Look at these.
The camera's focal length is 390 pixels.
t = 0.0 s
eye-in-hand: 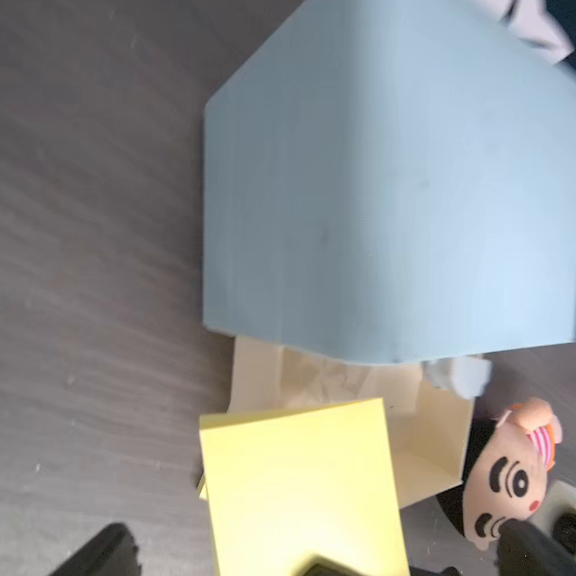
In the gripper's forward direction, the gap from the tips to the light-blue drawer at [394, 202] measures 70 millimetres.
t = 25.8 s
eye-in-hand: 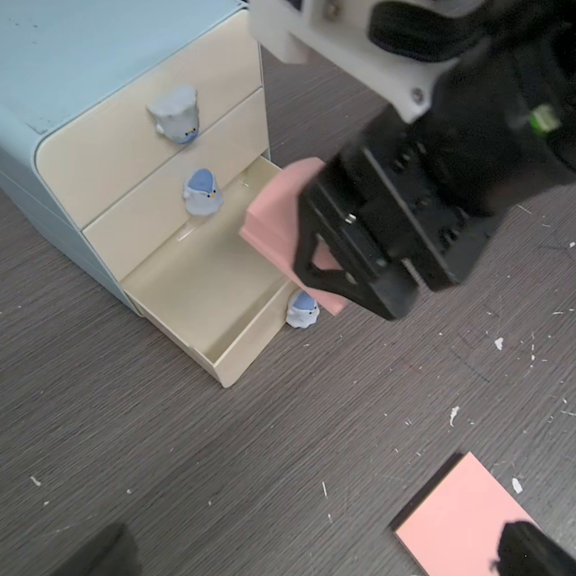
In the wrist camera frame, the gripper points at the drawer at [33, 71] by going up.
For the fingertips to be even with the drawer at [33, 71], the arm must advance 183 millimetres.
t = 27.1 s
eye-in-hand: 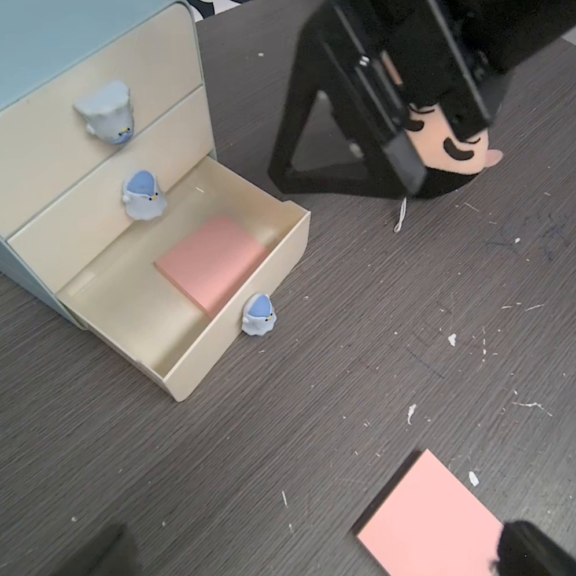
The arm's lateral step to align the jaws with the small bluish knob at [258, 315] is 39 millimetres left.
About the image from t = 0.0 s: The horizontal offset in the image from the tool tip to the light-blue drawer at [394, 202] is 28 millimetres right.
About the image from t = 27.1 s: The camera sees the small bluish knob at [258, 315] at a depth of 295 millimetres.
